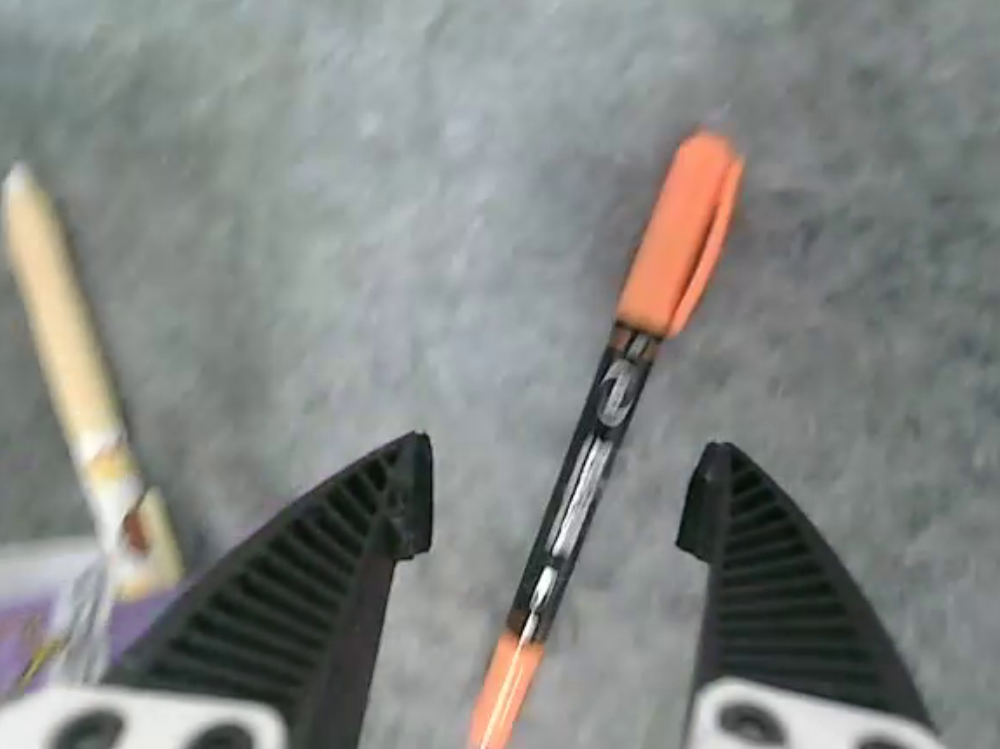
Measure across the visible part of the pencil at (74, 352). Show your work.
True size ≈ 11.7 cm
Endpoints: (14, 165), (152, 591)
Size in pixels = sqrt((152 - 14)^2 + (591 - 165)^2) = 448 px
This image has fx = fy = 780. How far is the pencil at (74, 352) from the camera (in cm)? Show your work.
Distance from the camera = focal length * true size / size in pixels = 780 * 11.7 / 448 = 20.4 cm
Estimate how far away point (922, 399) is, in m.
0.173
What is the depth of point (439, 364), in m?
0.191
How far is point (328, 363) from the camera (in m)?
0.195
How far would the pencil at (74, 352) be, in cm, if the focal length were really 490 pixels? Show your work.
Distance from the camera = focal length * true size / size in pixels = 490 * 11.7 / 448 = 12.8 cm
